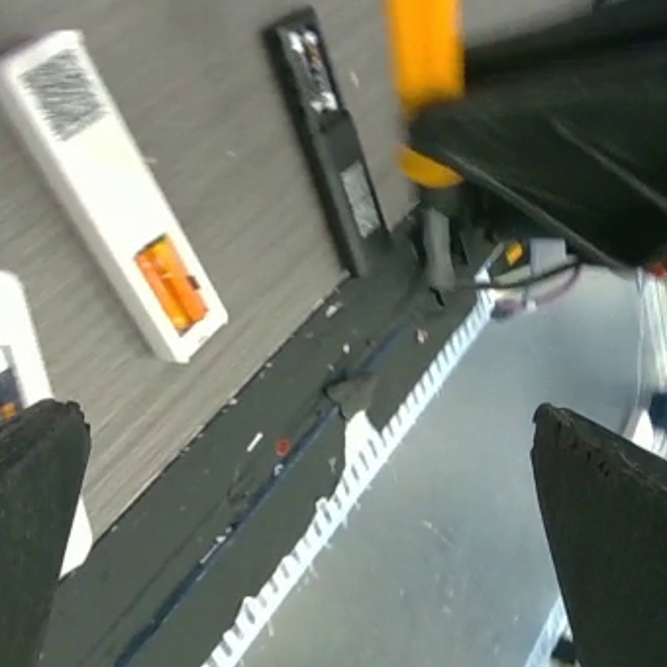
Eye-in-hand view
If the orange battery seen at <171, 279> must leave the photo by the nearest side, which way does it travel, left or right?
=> left
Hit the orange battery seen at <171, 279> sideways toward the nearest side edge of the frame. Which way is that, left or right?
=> left
